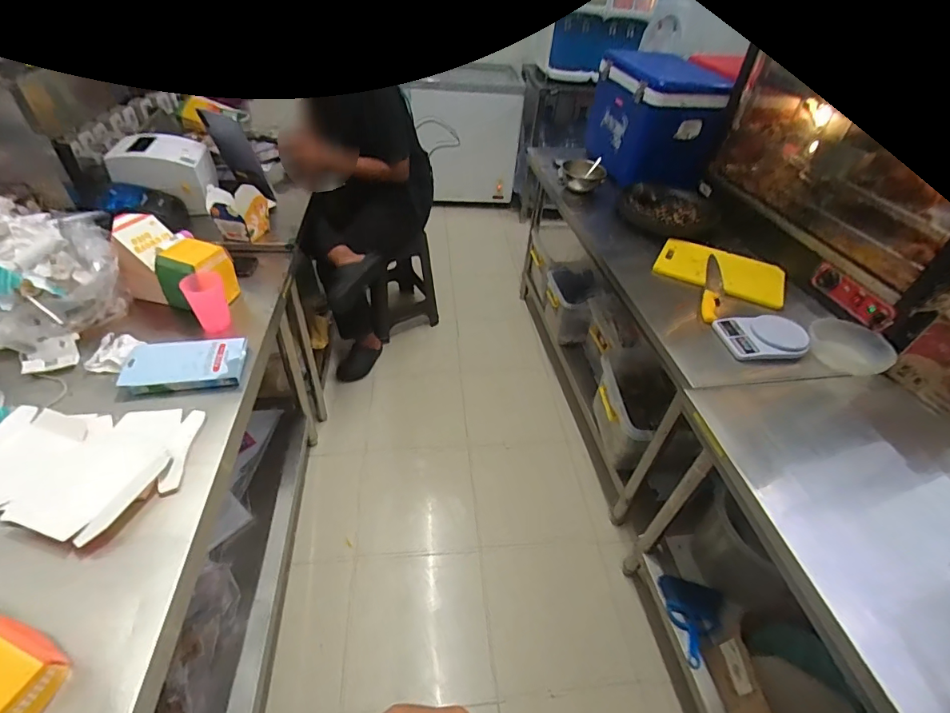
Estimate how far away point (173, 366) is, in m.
0.88
